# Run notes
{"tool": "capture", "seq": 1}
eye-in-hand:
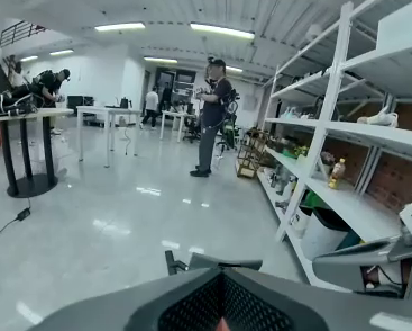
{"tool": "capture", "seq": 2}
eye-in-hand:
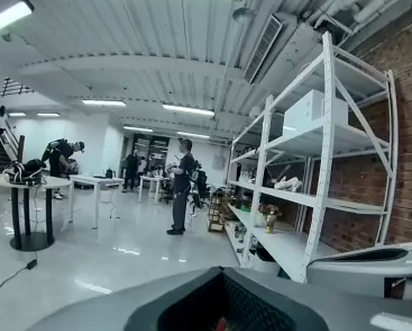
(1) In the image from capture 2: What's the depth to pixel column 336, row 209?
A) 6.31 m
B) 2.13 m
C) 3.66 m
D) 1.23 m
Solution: D
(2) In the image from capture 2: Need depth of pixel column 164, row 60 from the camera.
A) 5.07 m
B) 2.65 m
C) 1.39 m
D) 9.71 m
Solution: B
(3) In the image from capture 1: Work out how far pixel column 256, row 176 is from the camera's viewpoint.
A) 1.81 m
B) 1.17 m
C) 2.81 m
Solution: C
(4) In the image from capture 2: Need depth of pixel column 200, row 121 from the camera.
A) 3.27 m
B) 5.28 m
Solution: B
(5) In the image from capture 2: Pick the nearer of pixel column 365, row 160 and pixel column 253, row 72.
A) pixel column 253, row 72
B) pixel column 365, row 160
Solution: B
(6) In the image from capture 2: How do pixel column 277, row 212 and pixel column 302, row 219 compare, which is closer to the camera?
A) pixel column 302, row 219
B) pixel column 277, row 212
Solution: A
